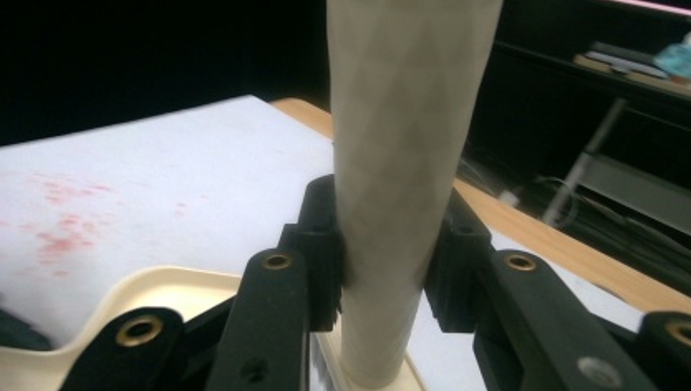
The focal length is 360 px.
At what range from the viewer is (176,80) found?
3.677 ft

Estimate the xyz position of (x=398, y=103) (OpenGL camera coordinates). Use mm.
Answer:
(8, 14, -56)

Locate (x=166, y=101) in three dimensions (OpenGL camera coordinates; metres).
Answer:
(-0.560, 0.293, -1.124)

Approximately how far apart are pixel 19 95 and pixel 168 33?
39.7cm

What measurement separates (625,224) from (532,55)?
117.4 centimetres

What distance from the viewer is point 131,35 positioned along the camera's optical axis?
3.158ft

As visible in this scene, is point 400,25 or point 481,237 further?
point 481,237

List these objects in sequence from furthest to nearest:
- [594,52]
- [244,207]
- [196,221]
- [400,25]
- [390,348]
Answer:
[594,52]
[244,207]
[196,221]
[390,348]
[400,25]

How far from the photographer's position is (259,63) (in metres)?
1.351

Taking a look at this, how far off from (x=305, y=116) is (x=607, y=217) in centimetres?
170.5

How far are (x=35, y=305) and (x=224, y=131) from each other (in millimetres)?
288

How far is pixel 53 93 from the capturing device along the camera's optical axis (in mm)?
878

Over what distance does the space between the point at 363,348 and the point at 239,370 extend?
2.55 inches

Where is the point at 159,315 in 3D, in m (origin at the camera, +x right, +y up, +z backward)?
(-0.032, -0.021, -0.061)

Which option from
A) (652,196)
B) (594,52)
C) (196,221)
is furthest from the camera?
(652,196)

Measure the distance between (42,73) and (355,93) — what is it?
1.096 metres

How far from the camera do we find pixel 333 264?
0.081 metres

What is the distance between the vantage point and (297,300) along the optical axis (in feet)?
0.203

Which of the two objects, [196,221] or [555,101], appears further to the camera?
[555,101]

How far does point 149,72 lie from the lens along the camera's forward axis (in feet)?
3.425

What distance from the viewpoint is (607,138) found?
1308 mm

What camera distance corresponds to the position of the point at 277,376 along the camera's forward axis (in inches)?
1.87

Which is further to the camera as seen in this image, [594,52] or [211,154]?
[594,52]
